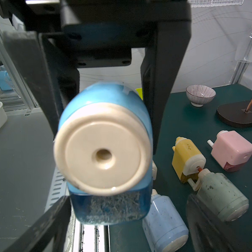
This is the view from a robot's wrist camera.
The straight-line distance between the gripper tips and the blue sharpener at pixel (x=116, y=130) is 6cm.
